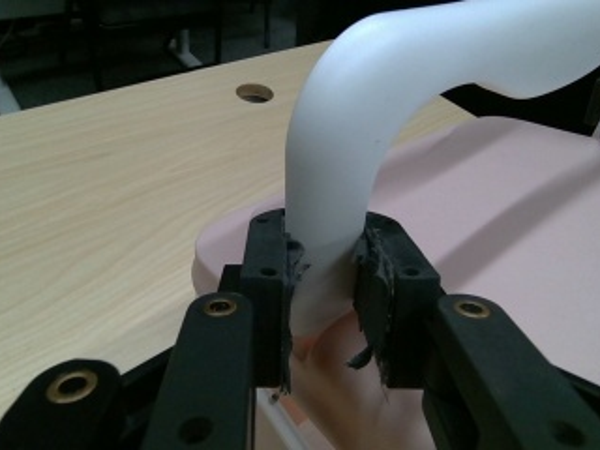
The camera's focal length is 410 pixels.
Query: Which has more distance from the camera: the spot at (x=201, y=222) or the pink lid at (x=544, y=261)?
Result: spot at (x=201, y=222)
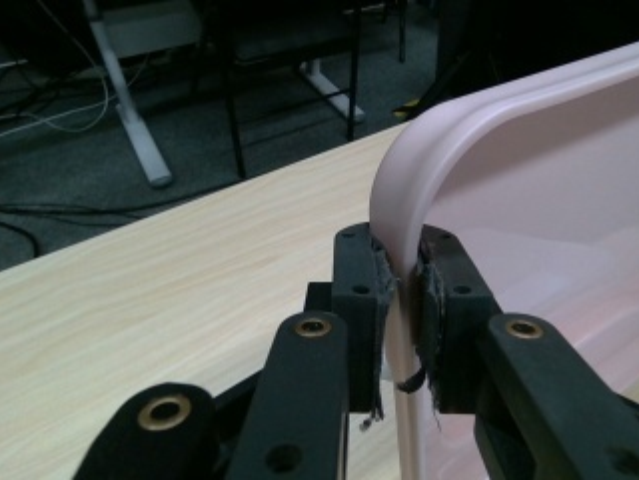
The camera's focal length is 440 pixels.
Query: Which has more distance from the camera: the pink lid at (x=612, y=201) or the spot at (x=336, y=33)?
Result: spot at (x=336, y=33)
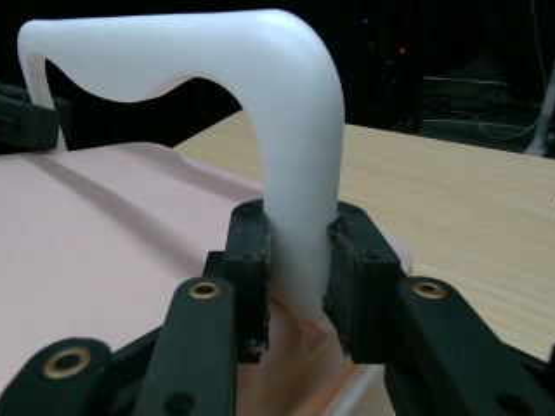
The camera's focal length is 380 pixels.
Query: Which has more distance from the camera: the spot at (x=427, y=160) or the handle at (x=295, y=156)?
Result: spot at (x=427, y=160)
